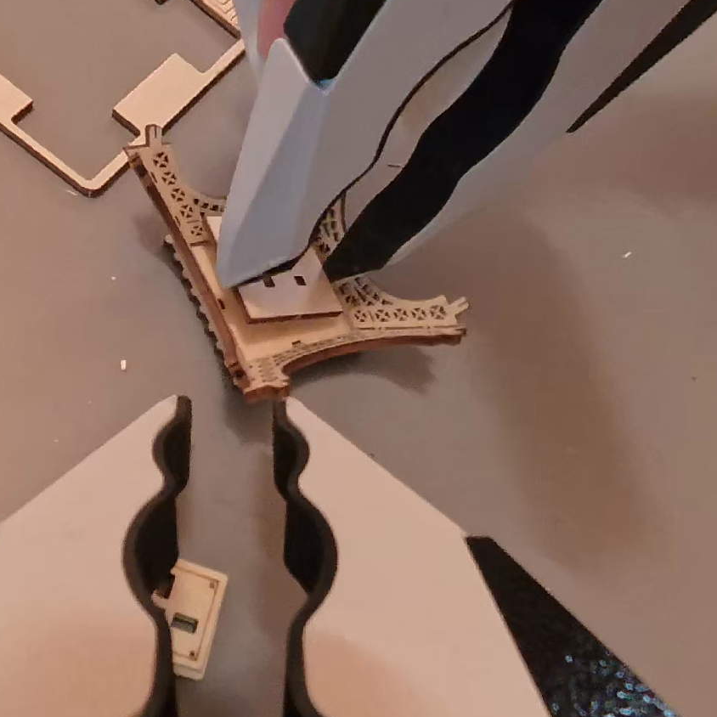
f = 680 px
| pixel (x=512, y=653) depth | 7.8 centimeters |
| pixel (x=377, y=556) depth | 9.1 centimeters |
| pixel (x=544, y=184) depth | 28.8 centimeters |
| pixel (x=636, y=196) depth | 31.4 centimeters |
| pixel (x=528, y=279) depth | 25.9 centimeters |
